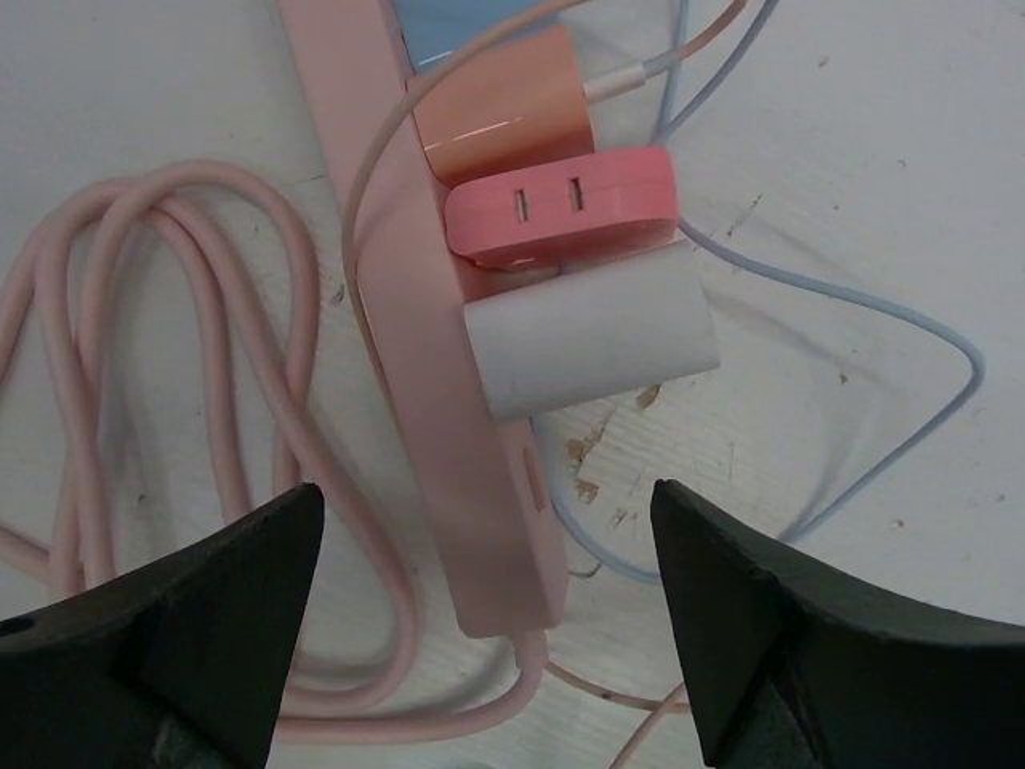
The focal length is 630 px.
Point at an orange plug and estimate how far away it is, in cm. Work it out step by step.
Position in the image: (497, 104)
Edges: (418, 132), (582, 85)
Size in the image = √((582 − 418)² + (132 − 85)²) = 171 px
Physical size ≈ 4.2 cm
Depth = focal length × physical size ÷ size in the image = 630 × 4.2 ÷ 171 = 15.5 cm
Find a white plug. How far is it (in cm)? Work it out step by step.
Position in the image: (593, 337)
Edges: (478, 366), (705, 304)
Size in the image = √((705 − 478)² + (366 − 304)²) = 235 px
Physical size ≈ 5.4 cm
Depth = focal length × physical size ÷ size in the image = 630 × 5.4 ÷ 235 = 14.5 cm
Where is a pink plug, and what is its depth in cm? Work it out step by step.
Position in the image: (561, 209)
Edges: (448, 237), (677, 191)
Size in the image = √((677 − 448)² + (237 − 191)²) = 234 px
Physical size ≈ 5.4 cm
Depth = focal length × physical size ÷ size in the image = 630 × 5.4 ÷ 234 = 14.5 cm
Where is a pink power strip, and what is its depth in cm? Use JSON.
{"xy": [433, 353], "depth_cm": 15.8}
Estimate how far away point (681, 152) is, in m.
0.209
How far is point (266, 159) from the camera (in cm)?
19.7
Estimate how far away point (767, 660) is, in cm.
8.5
